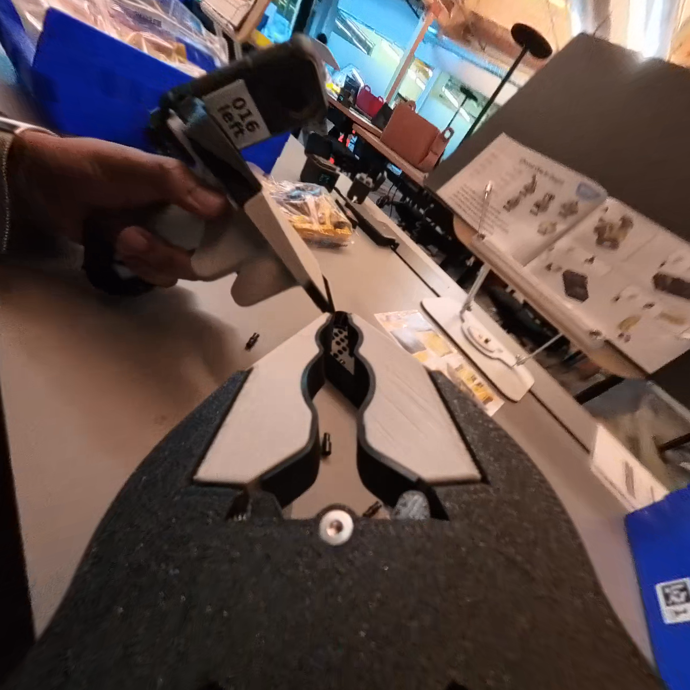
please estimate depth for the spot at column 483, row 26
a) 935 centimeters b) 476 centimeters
b
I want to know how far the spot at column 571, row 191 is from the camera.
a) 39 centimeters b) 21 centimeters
a
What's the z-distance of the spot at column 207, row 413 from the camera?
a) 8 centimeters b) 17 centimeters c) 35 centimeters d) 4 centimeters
a
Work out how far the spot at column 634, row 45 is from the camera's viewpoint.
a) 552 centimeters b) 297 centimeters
b
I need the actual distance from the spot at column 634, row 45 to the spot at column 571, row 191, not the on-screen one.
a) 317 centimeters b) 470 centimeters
b
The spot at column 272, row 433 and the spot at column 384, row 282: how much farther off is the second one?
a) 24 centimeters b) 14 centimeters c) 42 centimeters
c
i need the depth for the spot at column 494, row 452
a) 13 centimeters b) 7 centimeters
b
